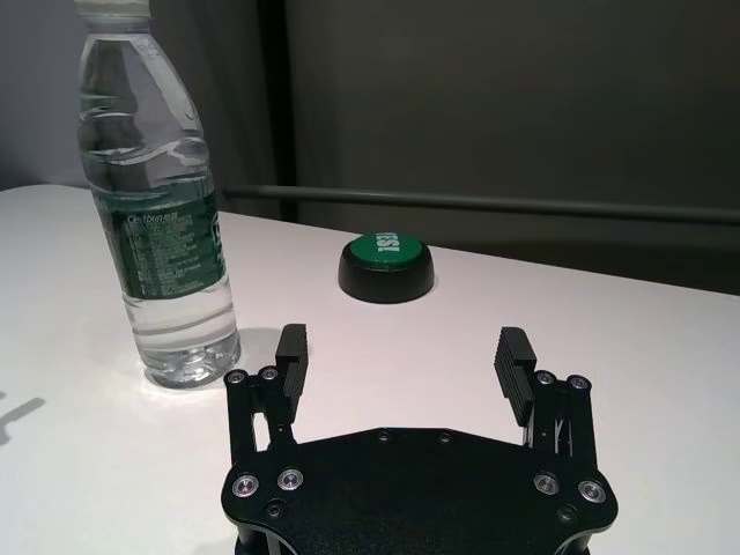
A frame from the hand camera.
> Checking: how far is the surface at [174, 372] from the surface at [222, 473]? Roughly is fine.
8 centimeters
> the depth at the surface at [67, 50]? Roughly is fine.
55 centimeters
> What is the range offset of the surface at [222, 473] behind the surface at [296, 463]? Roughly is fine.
12 centimeters
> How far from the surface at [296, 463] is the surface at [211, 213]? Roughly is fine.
18 centimeters
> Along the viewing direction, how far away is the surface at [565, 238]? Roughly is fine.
85 centimeters
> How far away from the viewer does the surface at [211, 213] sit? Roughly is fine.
25 centimeters
